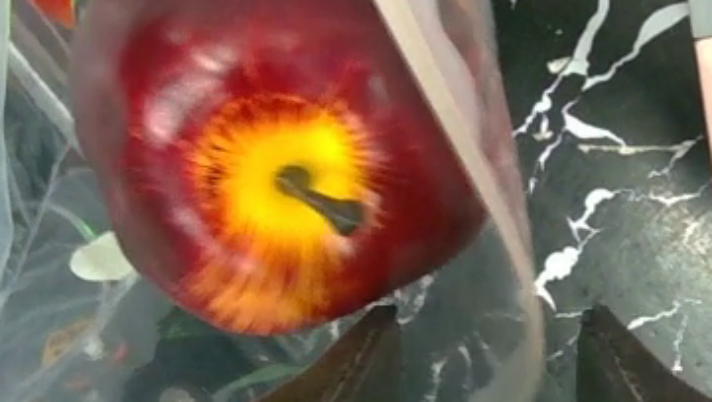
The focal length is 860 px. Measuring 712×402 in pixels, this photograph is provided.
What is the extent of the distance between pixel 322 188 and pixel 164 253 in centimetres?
2.8

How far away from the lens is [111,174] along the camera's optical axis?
0.142 m

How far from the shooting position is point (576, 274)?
280mm

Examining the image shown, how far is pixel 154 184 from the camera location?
13.4 centimetres

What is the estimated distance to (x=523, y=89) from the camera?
27.8 cm

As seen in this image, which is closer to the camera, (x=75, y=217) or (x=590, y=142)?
(x=590, y=142)

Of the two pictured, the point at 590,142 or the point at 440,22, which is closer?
the point at 440,22

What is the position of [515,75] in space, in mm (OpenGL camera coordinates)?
(53, 41, -278)

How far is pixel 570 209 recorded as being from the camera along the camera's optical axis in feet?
0.910

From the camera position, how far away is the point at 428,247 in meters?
0.137

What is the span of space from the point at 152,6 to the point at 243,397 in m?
0.251

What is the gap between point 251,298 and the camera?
0.451 ft

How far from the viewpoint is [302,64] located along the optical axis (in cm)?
12.4

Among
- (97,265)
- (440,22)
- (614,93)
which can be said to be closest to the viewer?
(440,22)

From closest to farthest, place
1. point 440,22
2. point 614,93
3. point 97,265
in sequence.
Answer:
point 440,22 < point 614,93 < point 97,265

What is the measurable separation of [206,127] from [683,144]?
176 mm

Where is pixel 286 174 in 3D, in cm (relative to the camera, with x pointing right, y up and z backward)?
(-1.0, 0.4, -12.9)

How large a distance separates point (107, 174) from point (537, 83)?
168mm

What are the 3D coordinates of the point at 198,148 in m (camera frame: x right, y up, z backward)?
(-0.022, 0.008, -0.130)

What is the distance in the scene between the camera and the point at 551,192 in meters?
0.280

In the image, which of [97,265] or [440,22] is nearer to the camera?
[440,22]

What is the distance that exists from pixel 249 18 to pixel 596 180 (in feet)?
0.569

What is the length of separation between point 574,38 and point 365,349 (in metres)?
0.178
